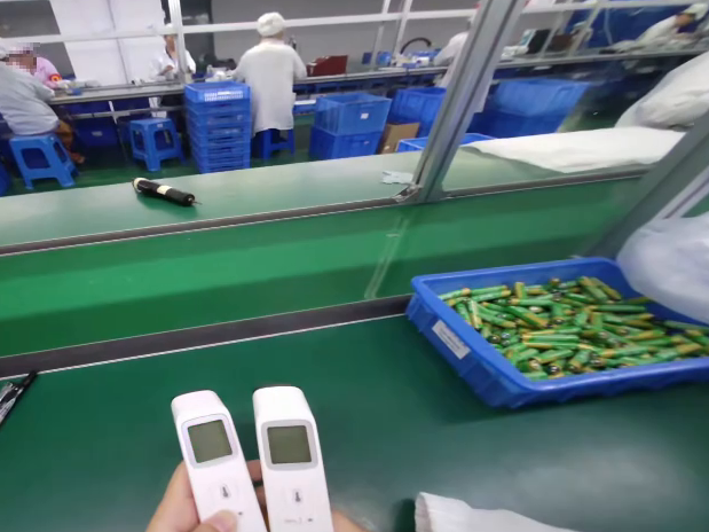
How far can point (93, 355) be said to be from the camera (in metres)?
0.321

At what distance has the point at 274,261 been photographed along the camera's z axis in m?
0.615

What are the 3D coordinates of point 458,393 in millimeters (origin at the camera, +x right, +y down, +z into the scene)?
(93, 165, 397)

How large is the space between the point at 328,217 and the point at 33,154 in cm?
299.2

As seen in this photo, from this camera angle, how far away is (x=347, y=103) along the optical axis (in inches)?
120.69

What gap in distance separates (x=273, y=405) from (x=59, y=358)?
11.05 inches

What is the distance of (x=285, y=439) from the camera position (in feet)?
0.669

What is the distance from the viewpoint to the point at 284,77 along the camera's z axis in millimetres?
2958

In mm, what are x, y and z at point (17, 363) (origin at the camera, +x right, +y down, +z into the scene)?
(-355, 142, 284)

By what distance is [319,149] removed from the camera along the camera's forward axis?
136.36 inches

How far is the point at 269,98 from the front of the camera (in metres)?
2.915

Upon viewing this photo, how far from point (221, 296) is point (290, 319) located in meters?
0.131

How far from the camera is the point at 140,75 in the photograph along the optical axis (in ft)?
10.779

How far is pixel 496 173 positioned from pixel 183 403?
1.206 meters

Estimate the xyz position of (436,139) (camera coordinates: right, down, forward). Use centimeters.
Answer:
(12.5, -29.3, 75.5)

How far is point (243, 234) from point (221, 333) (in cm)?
34.5

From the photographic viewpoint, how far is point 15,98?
200.8 cm
